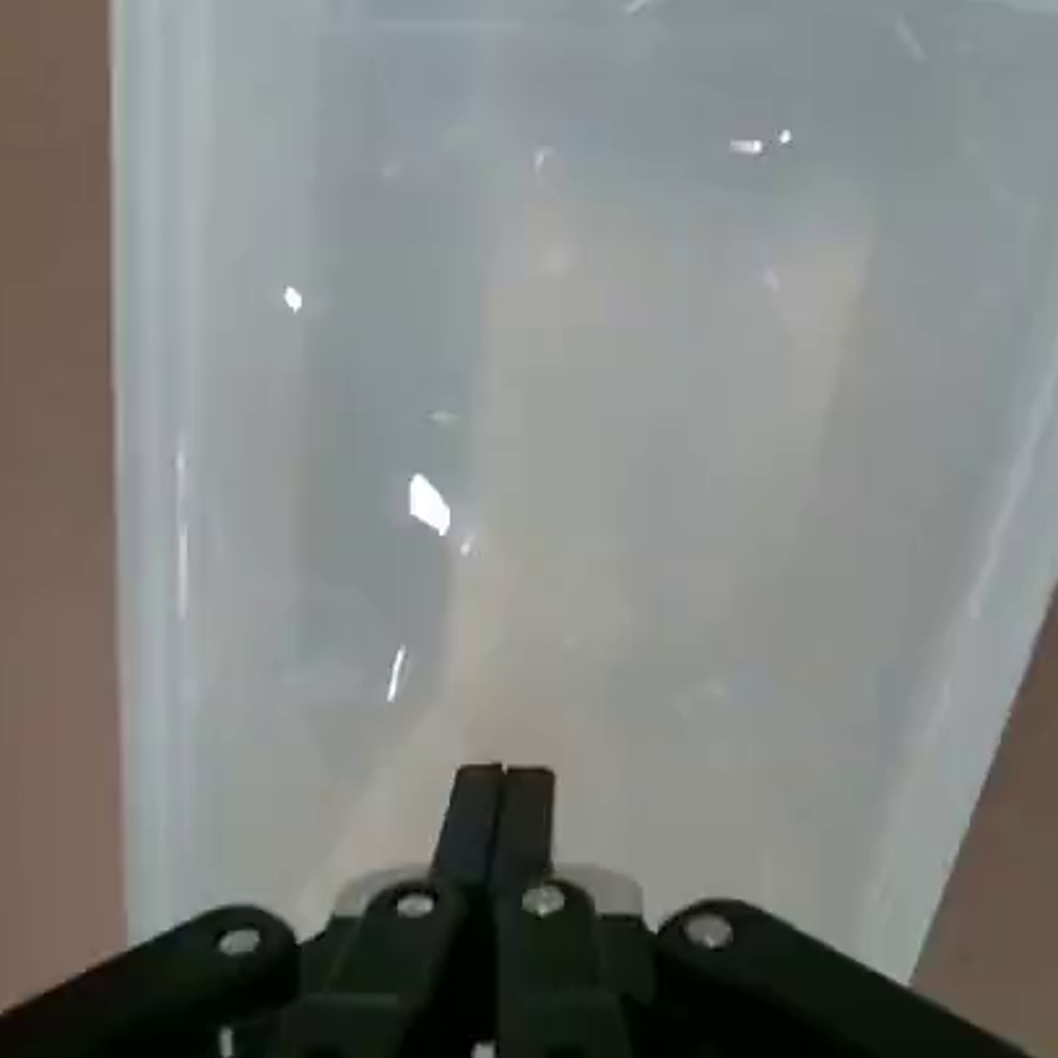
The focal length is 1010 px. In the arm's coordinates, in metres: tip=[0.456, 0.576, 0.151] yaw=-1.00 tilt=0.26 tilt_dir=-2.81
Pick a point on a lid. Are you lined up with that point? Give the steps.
Lid: at (648, 237)
Where the gripper would land: (566, 489)
Error right in the picture ≈ 0.022 m
Error up in the picture ≈ 0.067 m
Picture right, in the arm's axes = (cos(yaw), sin(yaw)) = (cos(-1.00), sin(-1.00)) = (0.540, -0.841)
Picture up, in the arm's axes = (-sin(yaw), cos(yaw)) = (0.841, 0.540)
Move = error right × picture right + error up × picture up = 0.022 × (0.540, -0.841) + 0.067 × (0.841, 0.540) = (0.068, 0.018) m
New position = tip + move = (0.456, 0.576) + (0.068, 0.018) = (0.524, 0.594) m
Length of the move = √(0.068² + 0.018²) = 0.070 m
Lined up (within 0.02 m)? 0.070 ≥ 0.02, so no
